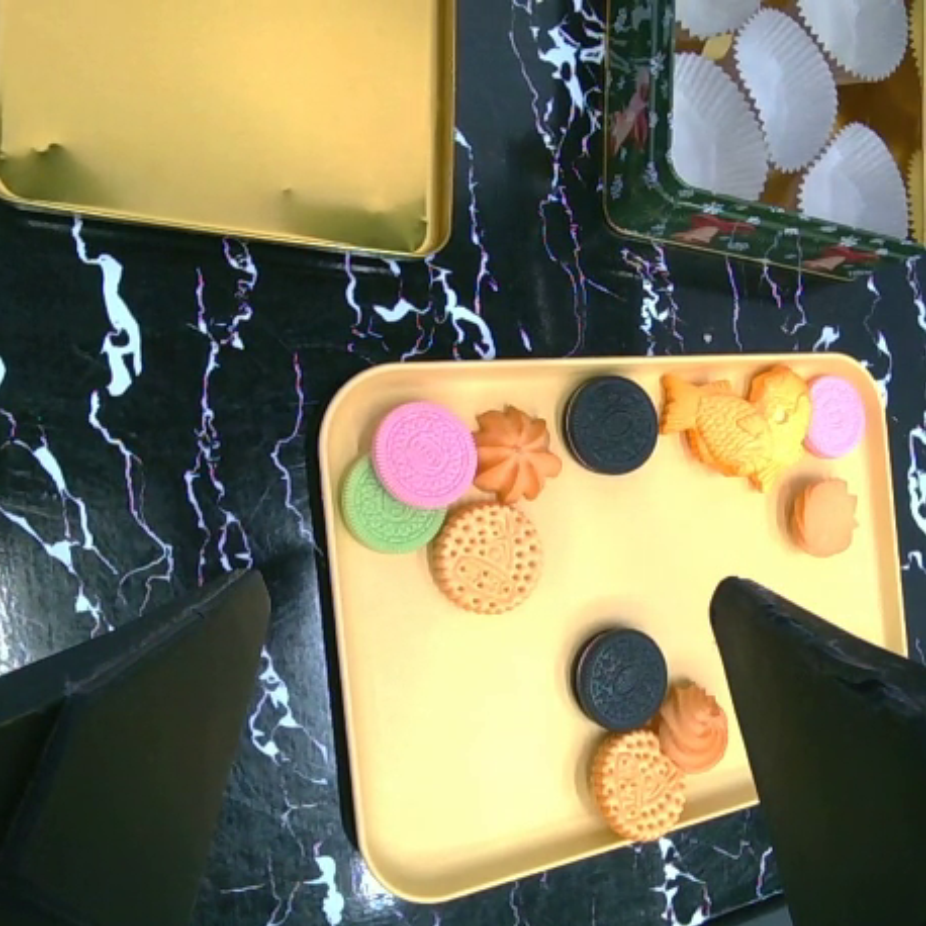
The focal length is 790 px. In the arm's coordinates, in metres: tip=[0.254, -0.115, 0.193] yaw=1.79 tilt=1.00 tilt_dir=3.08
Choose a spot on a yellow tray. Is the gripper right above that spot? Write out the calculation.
Yellow tray: pixel (472, 743)
Spot straight below the gripper: (313, 568)
Error right in the picture ≈ 0.070 m
Error up in the picture ≈ -0.074 m
Picture right, in the arm's axes = (cos(yaw), sin(yaw)) = (cos(1.79), sin(1.79)) = (-0.217, 0.976)
Picture up, in the arm's axes = (-sin(yaw), cos(yaw)) = (-0.976, -0.217)
Move = error right · picture right + error up · picture up = 0.070 · (-0.217, 0.976) + (-0.074) · (-0.976, -0.217) = (0.057, 0.084) m
New position = tip + move = (0.254, -0.115) + (0.057, 0.084) = (0.311, -0.031) m
Distance to move = √(0.057² + 0.084²) = 0.102 m
Lined up (within 0.02 m)? 0.102 ≥ 0.02, so no
